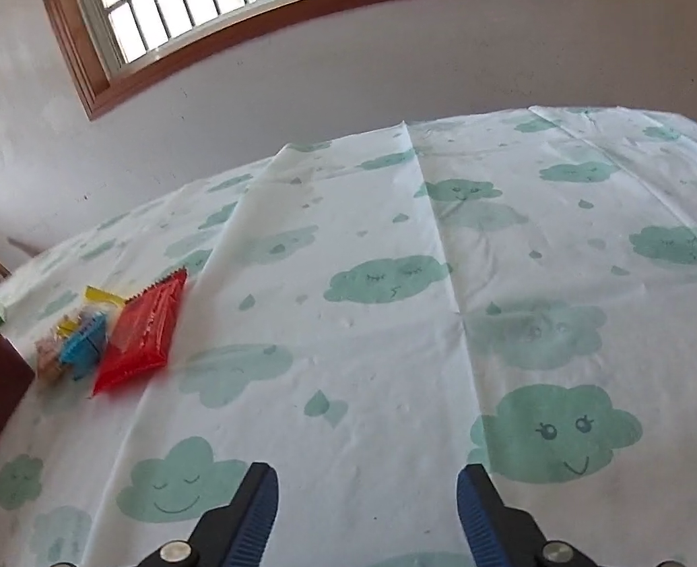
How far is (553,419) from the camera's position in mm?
135

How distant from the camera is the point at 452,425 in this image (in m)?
0.146

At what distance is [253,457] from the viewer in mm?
159

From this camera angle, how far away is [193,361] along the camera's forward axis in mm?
225

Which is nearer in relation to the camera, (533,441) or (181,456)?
(533,441)

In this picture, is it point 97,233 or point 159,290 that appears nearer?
point 159,290

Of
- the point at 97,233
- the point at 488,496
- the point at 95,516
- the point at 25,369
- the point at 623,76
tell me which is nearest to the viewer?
the point at 488,496

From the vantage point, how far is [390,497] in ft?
0.422

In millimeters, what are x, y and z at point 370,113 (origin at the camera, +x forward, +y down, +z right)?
(1115, -489, 56)

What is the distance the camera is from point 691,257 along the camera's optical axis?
183 millimetres

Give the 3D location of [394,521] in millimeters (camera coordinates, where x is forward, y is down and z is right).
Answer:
(121, 79, 15)

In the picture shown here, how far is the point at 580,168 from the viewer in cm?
30.4

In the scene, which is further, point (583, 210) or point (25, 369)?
point (25, 369)

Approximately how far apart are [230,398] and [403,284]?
0.110 meters

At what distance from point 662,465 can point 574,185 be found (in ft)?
0.761

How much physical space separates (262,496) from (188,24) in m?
1.547

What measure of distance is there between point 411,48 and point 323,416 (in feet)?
3.621

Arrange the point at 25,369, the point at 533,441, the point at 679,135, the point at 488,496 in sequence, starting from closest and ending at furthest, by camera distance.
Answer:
1. the point at 488,496
2. the point at 533,441
3. the point at 25,369
4. the point at 679,135

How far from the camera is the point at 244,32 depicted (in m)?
0.996

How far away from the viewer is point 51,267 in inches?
21.63

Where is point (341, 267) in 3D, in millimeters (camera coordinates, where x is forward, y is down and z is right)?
(260, -10, -4)

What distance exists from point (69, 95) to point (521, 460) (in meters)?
1.600

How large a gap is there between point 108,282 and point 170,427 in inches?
10.23
